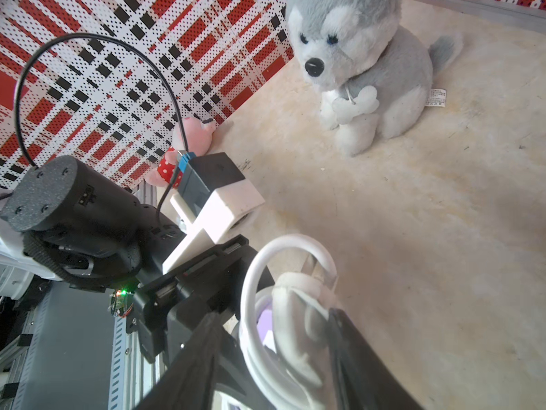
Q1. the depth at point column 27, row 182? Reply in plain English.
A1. In this image, the depth of point column 27, row 182 is roughly 17.1 cm.

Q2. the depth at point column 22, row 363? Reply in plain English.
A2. In this image, the depth of point column 22, row 363 is roughly 61.7 cm.

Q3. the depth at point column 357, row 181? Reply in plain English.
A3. In this image, the depth of point column 357, row 181 is roughly 34.5 cm.

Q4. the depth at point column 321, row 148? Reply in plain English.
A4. In this image, the depth of point column 321, row 148 is roughly 40.4 cm.

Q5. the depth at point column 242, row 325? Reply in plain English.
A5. In this image, the depth of point column 242, row 325 is roughly 10.3 cm.

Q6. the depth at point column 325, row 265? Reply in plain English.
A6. In this image, the depth of point column 325, row 265 is roughly 11.5 cm.

